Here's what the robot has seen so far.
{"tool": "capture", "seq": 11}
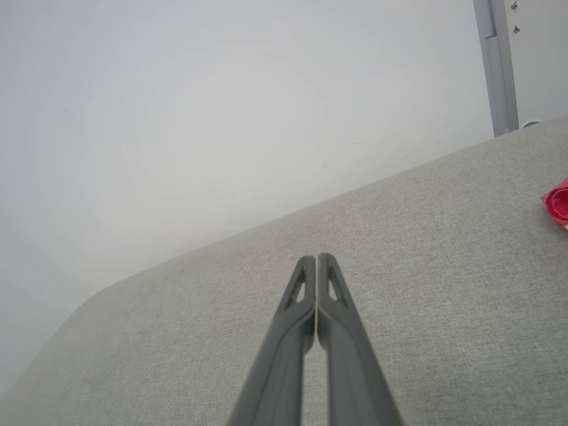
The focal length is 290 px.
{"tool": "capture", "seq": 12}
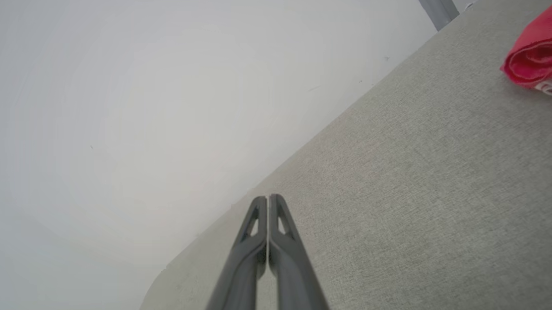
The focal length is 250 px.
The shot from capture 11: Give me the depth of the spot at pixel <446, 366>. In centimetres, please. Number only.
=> 18.9
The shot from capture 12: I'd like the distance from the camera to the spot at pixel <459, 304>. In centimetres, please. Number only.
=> 15.7
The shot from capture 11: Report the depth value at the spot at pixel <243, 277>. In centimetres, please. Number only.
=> 38.9
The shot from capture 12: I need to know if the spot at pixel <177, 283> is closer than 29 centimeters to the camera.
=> no
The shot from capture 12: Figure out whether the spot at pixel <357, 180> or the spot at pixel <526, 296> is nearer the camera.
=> spot at pixel <526, 296>
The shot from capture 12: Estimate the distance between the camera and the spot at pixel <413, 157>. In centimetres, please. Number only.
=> 24.7
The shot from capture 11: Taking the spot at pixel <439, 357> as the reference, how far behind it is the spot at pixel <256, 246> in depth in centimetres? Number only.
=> 24.8
